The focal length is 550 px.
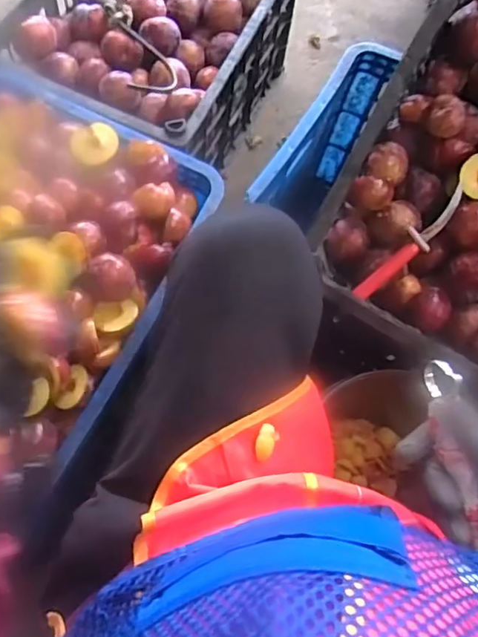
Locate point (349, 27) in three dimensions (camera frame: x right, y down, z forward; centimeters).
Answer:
(24.9, -66.2, 125.5)

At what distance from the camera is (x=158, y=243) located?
63.4cm

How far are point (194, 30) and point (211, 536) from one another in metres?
0.781

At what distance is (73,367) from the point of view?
0.556 meters

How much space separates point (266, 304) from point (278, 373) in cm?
6.5

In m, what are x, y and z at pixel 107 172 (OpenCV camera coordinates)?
(-0.155, -0.172, 0.642)

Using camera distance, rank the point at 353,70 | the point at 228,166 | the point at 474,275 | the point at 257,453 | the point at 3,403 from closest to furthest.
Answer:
the point at 3,403
the point at 257,453
the point at 474,275
the point at 353,70
the point at 228,166

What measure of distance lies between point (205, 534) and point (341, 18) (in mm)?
1222

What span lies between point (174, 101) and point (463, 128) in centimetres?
39.3

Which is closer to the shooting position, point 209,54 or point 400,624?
point 400,624

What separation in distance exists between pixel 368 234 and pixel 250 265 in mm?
234

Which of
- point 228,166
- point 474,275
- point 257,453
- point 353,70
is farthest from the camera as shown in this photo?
point 228,166

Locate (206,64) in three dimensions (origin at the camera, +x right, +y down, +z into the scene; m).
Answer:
(-0.053, -0.408, 0.877)

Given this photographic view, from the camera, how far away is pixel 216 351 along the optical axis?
1.603ft

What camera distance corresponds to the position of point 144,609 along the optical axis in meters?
0.308

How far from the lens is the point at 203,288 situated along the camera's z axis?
48.4 centimetres

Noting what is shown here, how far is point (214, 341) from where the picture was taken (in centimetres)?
48.8

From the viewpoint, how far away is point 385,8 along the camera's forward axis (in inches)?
47.73

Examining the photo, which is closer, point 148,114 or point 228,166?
point 148,114

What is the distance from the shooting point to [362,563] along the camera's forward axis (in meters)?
0.281

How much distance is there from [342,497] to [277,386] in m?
0.111

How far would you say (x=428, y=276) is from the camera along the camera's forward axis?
2.152 feet
